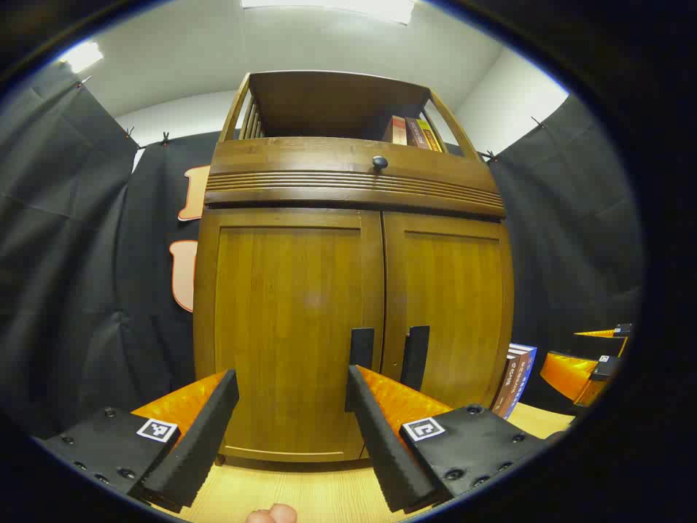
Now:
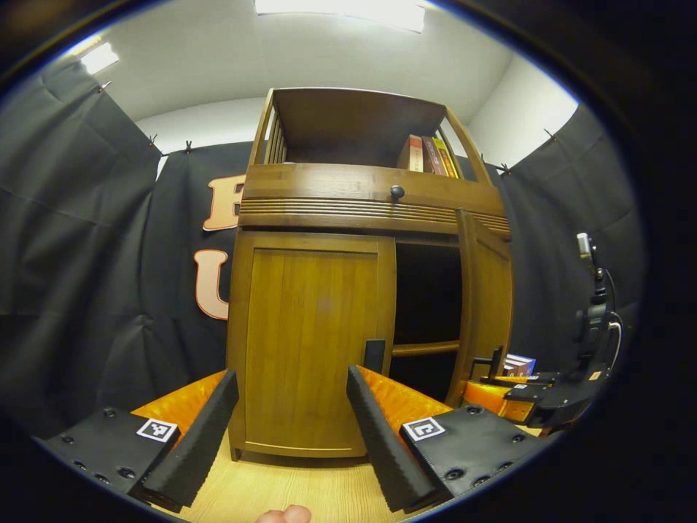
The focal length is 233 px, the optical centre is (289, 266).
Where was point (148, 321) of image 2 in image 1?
[125, 318]
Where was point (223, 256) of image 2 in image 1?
[197, 245]
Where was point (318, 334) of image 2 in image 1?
[295, 323]
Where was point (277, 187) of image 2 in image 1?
[247, 161]
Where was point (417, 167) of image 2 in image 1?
[401, 143]
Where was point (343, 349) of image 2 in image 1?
[326, 340]
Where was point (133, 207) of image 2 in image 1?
[108, 200]
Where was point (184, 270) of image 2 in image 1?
[160, 264]
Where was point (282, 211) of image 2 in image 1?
[252, 185]
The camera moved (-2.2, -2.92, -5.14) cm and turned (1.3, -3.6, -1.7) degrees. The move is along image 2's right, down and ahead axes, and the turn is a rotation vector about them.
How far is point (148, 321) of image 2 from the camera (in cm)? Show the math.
Same point in image 1: (125, 318)
Lens distortion: too large to triangulate
Estimated depth ≈ 88.1 cm
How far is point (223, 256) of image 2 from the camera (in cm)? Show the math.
Same point in image 1: (197, 245)
Lens distortion: small
Without the rotation = (197, 245) rotated by (-1.3, 3.6, 1.7) degrees = (214, 248)
Disparity in x = 214 - 223 = -9 px, too small to triangulate
Estimated depth ≈ 91.9 cm
